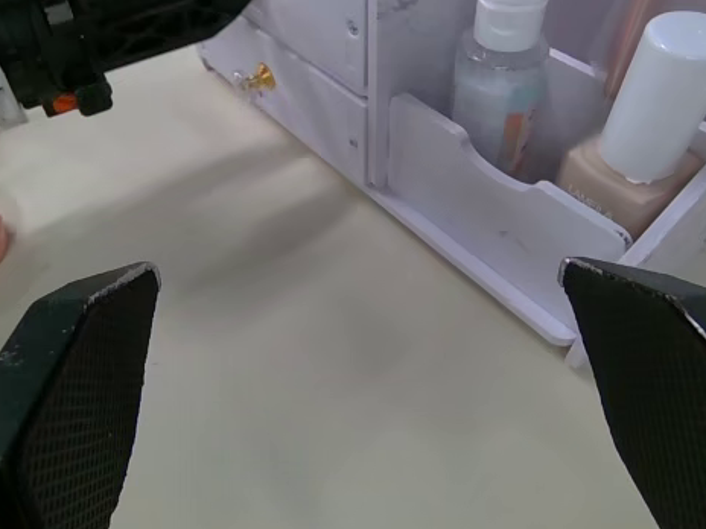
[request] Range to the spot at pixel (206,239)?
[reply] 27.5 cm
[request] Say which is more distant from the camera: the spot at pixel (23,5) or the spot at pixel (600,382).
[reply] the spot at pixel (23,5)
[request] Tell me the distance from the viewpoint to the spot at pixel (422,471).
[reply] 21.2 cm
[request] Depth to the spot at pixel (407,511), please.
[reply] 20.4 cm
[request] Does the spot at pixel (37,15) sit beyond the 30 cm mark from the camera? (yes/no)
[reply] no
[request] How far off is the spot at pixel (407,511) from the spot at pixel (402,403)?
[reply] 3.8 cm
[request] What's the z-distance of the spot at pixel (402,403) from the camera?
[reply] 22.8 cm
